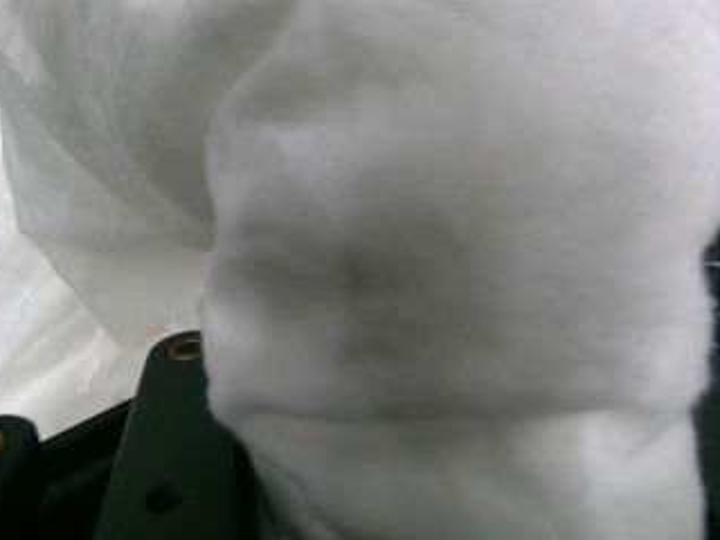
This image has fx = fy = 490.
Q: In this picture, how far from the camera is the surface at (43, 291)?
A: about 26.8 cm
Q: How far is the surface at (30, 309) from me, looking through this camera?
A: about 26.5 cm
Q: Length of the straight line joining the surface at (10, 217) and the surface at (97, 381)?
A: about 10.4 cm
